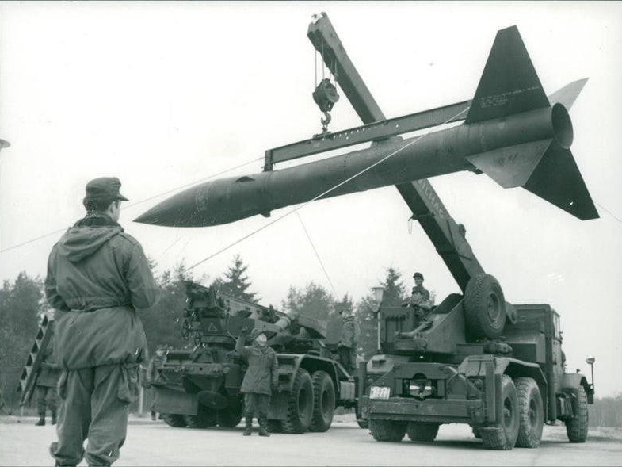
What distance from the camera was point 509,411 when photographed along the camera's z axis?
9535mm

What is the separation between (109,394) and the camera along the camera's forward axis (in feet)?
11.2

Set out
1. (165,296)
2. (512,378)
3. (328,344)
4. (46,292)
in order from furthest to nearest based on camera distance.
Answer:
(328,344) → (512,378) → (165,296) → (46,292)

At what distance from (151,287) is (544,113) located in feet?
16.6

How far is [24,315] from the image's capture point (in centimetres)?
1420

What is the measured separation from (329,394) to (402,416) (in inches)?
143

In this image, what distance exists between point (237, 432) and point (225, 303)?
6.50ft

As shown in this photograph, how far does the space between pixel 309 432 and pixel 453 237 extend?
13.4 ft

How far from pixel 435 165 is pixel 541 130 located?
113cm

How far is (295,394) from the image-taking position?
1163 centimetres

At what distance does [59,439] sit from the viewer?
11.4ft

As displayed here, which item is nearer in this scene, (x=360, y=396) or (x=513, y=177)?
(x=513, y=177)

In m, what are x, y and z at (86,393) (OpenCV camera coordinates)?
(-1.06, 0.76, 3.48)

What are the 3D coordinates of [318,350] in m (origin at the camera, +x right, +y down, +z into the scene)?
(0.15, 2.21, 13.81)

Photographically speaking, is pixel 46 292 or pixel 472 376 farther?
pixel 472 376

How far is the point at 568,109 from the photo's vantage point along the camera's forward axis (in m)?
7.99

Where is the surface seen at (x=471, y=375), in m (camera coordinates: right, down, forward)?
(2.03, 1.79, 9.28)

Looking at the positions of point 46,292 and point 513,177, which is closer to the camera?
point 46,292

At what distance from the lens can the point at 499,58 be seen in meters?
7.25

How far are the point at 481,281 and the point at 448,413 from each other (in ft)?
7.36

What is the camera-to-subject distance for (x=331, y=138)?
866 centimetres

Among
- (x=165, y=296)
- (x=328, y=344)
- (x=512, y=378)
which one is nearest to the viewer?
(x=165, y=296)

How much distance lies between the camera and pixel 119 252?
11.6 ft
